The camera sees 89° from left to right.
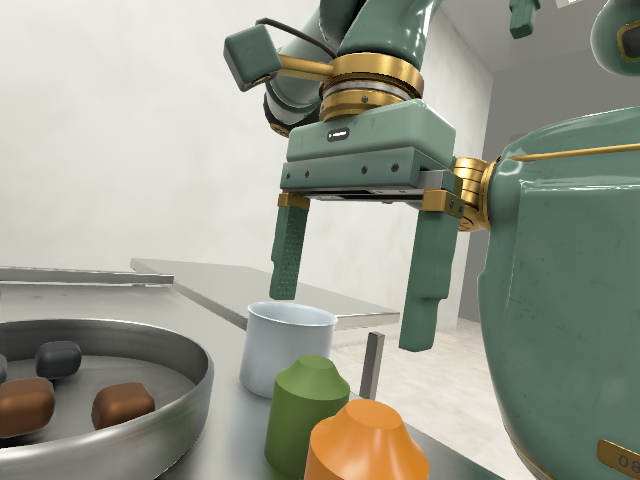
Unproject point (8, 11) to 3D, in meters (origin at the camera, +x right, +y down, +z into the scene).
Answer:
(-1.451, -1.065, 1.519)

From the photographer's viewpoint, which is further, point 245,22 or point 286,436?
point 245,22

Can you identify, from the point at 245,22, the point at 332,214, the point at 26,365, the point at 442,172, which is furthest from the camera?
the point at 332,214

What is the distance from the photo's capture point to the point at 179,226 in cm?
215.2

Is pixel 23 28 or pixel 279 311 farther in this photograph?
pixel 23 28

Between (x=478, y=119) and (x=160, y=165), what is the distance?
4.964m

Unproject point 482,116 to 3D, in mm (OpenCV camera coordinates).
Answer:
(2643, -2009, 5303)

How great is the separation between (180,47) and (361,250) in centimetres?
236.0

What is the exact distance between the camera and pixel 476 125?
5178 mm

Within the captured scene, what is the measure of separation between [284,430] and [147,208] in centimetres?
206.3

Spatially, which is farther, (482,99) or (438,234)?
(482,99)

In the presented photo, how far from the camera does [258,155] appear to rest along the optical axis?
2510 mm

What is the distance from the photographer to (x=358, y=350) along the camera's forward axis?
341.1 cm

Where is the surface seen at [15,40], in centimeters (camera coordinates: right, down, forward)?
(-144.2, -94.5, 154.4)

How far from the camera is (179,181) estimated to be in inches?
83.62

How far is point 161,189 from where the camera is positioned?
2.053m

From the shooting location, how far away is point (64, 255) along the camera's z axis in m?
1.751

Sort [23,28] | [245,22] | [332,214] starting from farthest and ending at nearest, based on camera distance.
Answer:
[332,214]
[245,22]
[23,28]

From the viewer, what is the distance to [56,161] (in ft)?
5.545

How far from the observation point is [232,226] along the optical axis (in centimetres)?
241.7

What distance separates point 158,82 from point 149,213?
2.617ft

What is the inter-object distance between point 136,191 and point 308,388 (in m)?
2.061

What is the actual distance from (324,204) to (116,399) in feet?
9.318
